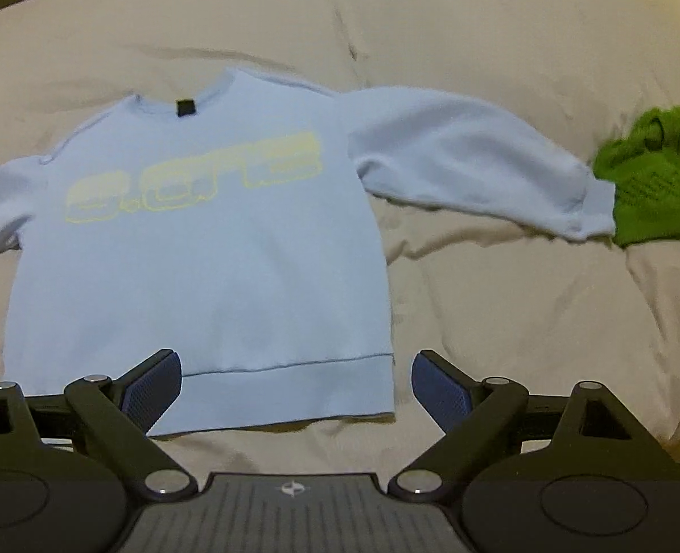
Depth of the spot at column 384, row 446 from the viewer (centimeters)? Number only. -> 36.2
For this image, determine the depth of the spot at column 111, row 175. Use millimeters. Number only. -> 531
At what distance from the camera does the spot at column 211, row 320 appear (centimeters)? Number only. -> 40.7
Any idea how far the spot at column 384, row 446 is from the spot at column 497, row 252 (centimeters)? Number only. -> 25.5
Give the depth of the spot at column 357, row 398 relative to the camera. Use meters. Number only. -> 0.372
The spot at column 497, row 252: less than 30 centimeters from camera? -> No
